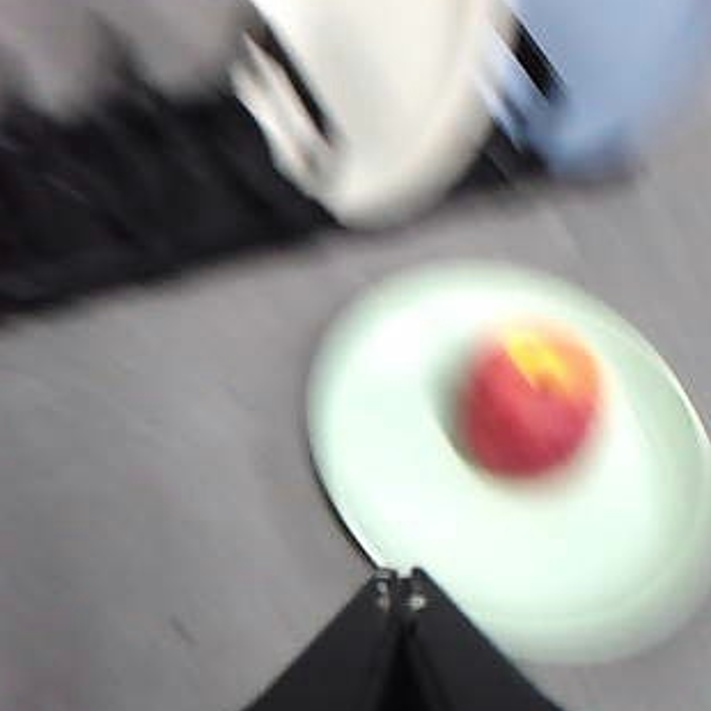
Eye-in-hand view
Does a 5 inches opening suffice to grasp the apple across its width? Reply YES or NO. YES.
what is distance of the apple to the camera 19.2 inches.
